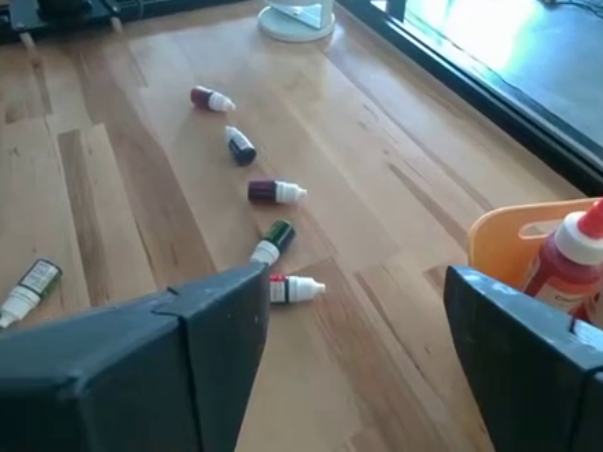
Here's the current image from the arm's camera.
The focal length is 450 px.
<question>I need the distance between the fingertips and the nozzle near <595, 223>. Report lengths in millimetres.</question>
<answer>About 183 mm.</answer>
